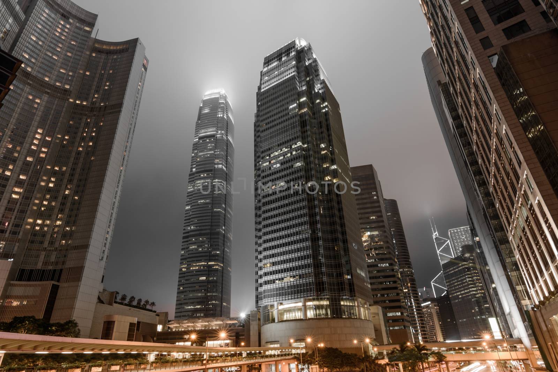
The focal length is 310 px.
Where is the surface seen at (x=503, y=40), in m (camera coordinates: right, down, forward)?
(37.63, -24.35, 51.84)

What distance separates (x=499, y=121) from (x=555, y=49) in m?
11.9

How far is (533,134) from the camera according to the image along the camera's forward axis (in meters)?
44.0

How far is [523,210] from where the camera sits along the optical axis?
54906 mm

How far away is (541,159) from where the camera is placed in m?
43.0

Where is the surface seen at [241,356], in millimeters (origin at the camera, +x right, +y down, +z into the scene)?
(-8733, 39723, 72125)

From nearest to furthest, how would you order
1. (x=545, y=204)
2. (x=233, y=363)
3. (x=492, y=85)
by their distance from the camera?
(x=545, y=204) < (x=492, y=85) < (x=233, y=363)

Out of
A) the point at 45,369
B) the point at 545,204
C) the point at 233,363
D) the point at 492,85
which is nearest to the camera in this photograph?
the point at 45,369

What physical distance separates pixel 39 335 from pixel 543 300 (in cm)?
7962

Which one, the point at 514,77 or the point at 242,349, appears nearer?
the point at 514,77

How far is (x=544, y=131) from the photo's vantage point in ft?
137

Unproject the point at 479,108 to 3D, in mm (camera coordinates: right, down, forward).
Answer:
(40411, -15643, 62562)

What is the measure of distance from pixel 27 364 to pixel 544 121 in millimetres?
76801

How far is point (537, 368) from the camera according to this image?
245 ft

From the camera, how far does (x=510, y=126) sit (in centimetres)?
4619

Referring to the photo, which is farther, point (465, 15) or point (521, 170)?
point (465, 15)

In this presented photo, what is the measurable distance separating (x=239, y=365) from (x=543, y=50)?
80385 mm

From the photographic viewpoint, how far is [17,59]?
1731 inches

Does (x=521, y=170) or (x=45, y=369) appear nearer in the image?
(x=45, y=369)

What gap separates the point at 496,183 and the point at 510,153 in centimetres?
2585

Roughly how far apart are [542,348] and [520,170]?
43.8 m

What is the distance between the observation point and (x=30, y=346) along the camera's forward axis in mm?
30344

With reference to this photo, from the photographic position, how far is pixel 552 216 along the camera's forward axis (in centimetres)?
4103
